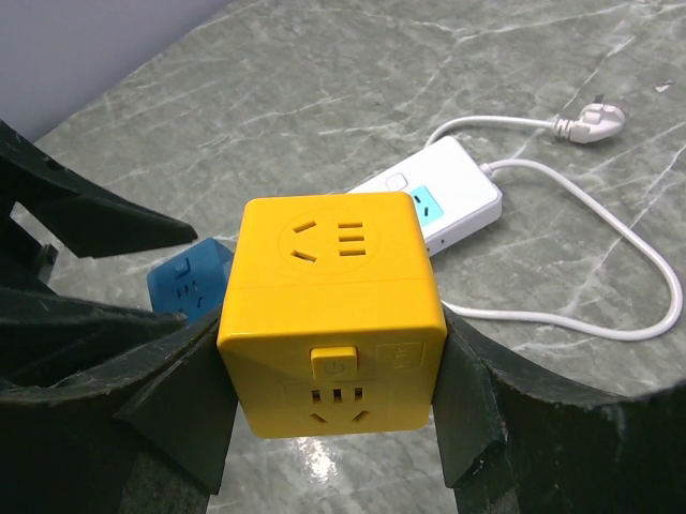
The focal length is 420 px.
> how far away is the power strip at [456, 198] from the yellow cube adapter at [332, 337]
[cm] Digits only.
24.3
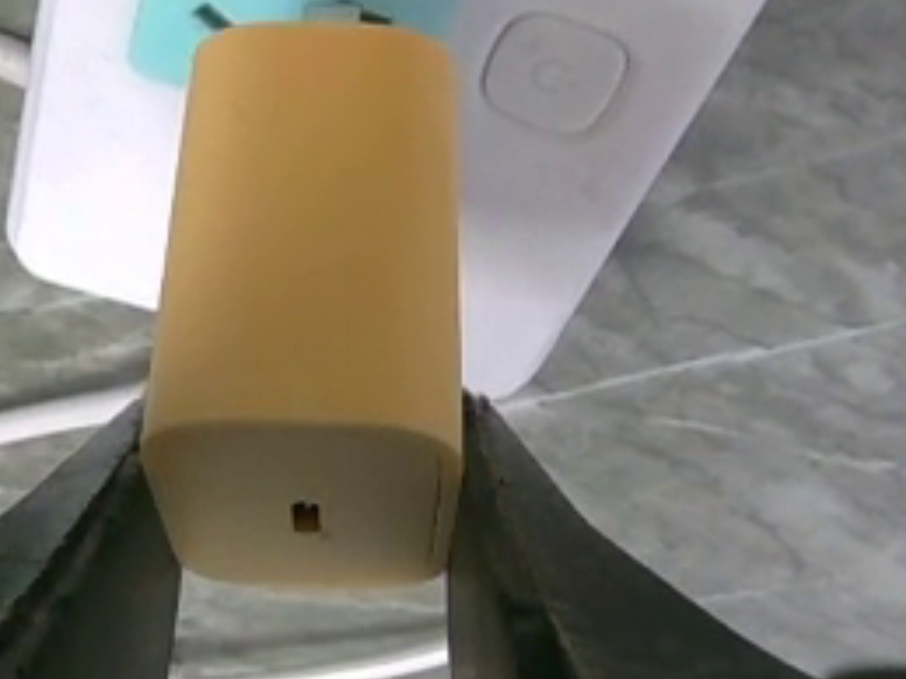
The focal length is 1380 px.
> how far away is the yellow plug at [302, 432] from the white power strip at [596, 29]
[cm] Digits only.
6.5
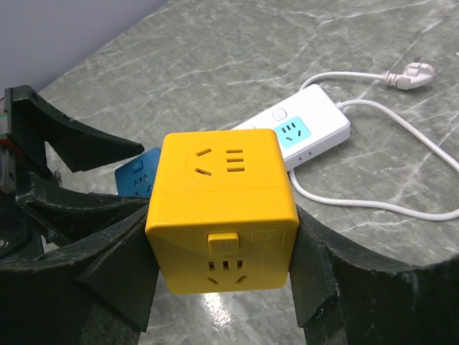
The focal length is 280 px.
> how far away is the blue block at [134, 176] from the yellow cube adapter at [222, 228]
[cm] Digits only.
21.9
